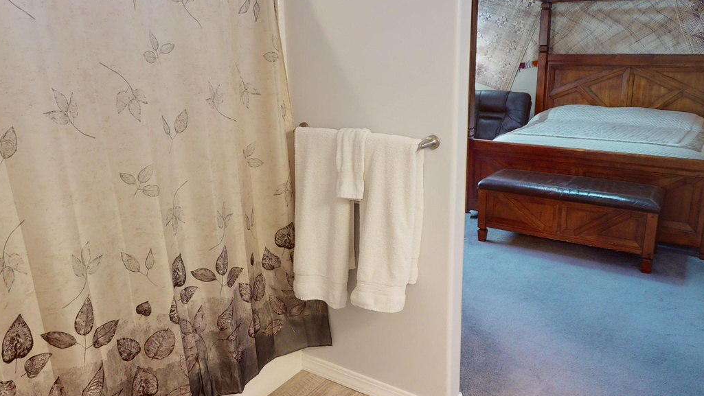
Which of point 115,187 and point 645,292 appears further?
point 645,292

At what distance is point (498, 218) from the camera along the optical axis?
12.4 ft

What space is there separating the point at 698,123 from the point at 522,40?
187 centimetres

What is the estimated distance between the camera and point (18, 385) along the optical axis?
1.44m

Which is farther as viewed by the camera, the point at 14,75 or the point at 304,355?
the point at 304,355

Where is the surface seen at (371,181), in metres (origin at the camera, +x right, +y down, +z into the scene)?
(0.08, -0.06, 1.84)

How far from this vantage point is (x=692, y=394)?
2171 millimetres

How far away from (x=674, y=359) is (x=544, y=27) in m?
3.41

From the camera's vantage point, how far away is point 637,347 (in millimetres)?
2527

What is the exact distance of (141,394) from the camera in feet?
5.68

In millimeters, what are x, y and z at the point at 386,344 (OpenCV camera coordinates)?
(147, 574, 2145)

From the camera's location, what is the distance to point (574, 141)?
388cm

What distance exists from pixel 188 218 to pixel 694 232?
3242 millimetres

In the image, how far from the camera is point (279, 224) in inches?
82.4

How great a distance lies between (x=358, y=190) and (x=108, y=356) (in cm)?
89

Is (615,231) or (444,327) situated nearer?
(444,327)

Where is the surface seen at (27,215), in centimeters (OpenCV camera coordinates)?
(-78, 4, 139)

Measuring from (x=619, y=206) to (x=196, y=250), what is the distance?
103 inches

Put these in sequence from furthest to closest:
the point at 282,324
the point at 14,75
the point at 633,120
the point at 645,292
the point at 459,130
the point at 633,120
the point at 645,292
the point at 282,324
the point at 459,130
the point at 14,75

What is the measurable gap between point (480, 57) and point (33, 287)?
493cm

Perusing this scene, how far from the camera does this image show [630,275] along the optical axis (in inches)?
129

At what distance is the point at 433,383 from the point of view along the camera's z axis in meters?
2.06

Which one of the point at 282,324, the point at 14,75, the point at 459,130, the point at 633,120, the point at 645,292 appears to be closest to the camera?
the point at 14,75
